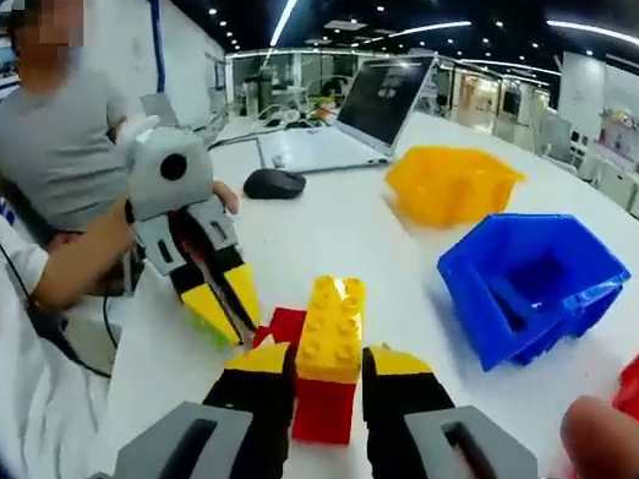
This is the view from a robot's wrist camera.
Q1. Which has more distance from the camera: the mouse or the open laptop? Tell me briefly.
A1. the open laptop

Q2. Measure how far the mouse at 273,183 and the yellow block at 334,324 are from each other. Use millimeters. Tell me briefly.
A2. About 281 millimetres, straight-line.

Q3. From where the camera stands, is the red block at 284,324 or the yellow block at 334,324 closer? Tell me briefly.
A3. The yellow block, by the look of it.

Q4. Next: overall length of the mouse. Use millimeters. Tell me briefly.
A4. Around 94 millimetres long.

